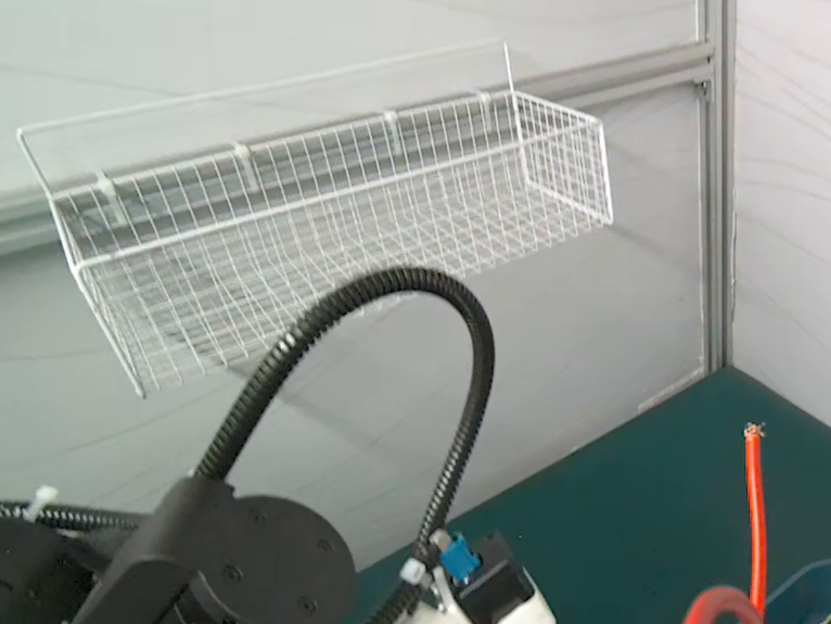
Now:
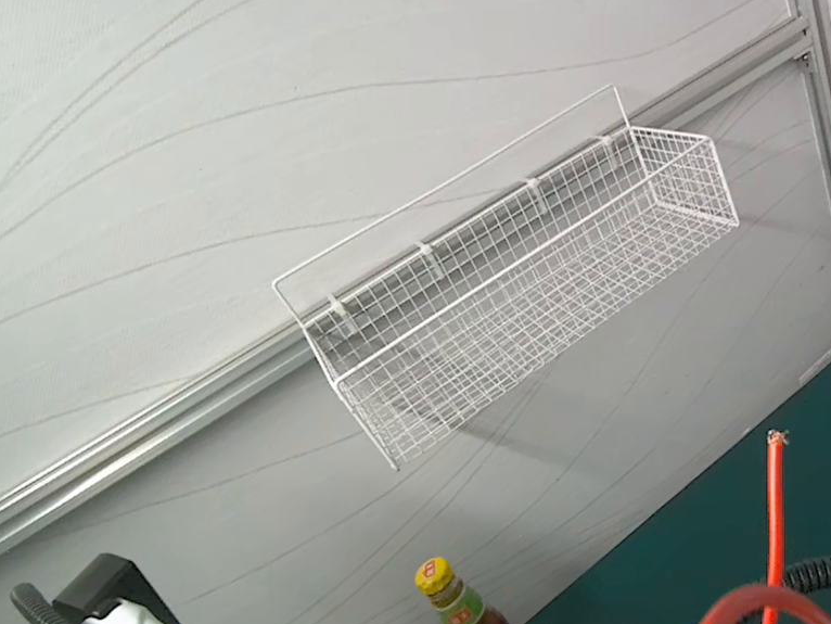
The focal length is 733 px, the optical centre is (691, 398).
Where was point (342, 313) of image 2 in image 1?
[110, 195]
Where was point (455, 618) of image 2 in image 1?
hidden
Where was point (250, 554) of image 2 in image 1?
out of view
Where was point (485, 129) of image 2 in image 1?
[347, 40]
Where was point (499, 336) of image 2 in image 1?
[315, 279]
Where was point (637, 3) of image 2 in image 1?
out of view
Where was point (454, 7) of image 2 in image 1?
out of view
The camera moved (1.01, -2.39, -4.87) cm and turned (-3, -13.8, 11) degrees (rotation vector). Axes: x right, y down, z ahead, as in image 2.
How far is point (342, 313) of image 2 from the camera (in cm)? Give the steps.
Match in image 1: (110, 195)
Lens distortion: small, but non-square pixels can throw off triangulation
Depth by eye ≈ 64.2 cm
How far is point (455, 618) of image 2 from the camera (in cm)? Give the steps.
Match in image 1: hidden, so can't triangulate
Depth by eye ≈ 68.8 cm
